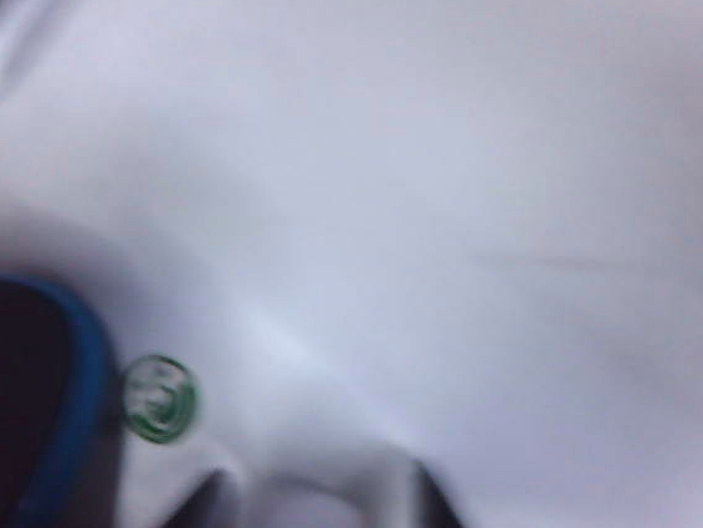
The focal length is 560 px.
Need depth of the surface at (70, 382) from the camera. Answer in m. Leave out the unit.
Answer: 0.096
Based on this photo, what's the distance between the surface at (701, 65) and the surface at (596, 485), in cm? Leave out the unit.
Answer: 7.1
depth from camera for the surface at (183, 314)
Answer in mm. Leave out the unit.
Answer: 112
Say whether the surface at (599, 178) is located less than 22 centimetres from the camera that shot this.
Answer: yes
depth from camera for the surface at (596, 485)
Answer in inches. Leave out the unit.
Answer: 3.7
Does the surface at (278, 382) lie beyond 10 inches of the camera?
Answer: no
